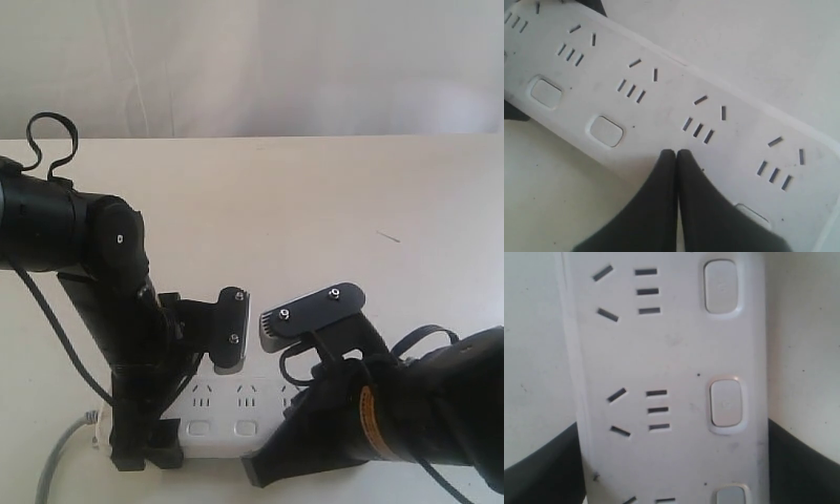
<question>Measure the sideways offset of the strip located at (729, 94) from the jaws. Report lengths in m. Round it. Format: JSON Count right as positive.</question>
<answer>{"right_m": 0.03}</answer>
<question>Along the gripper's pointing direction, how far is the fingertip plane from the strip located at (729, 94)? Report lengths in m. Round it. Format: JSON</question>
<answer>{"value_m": 0.02}</answer>
